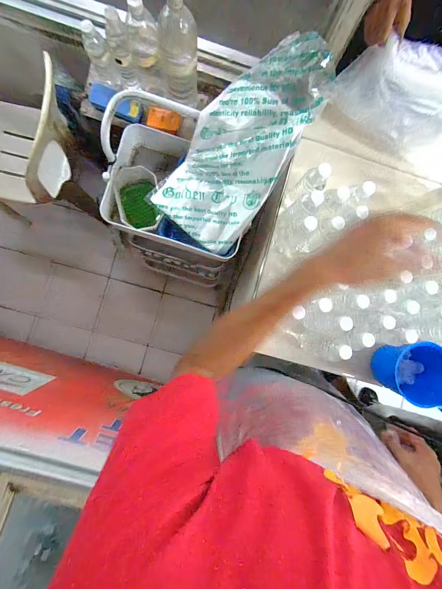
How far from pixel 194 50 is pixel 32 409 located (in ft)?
3.416

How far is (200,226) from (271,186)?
0.763 ft

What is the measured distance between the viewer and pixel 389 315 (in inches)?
21.08

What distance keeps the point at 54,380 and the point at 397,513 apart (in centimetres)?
103.8

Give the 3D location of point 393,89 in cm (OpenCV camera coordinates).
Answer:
(40.4, -47.8, 60.4)

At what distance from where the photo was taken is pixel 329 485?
0.243 metres

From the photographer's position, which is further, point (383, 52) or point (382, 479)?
point (383, 52)

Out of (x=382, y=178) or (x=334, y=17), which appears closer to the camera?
(x=334, y=17)

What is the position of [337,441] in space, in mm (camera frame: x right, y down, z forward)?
(158, 200, 351)

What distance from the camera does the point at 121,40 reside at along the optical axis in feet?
2.087

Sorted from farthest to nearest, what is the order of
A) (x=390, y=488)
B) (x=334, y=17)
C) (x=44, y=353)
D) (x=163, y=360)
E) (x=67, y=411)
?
1. (x=163, y=360)
2. (x=44, y=353)
3. (x=67, y=411)
4. (x=334, y=17)
5. (x=390, y=488)

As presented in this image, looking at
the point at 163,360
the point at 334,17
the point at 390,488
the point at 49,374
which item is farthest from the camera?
the point at 163,360

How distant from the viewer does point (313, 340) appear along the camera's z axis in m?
0.662

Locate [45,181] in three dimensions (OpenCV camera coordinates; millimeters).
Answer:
(-675, -433, 994)

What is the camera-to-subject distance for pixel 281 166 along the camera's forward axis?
60.9 centimetres

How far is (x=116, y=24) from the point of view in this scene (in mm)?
607

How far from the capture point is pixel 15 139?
113.7cm

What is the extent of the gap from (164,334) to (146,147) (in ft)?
3.146

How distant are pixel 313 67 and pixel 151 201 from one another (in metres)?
0.485

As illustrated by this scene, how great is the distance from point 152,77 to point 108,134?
259 millimetres

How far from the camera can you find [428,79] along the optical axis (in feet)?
1.874

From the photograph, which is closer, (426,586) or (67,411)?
(426,586)

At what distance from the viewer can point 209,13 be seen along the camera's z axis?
0.815 m
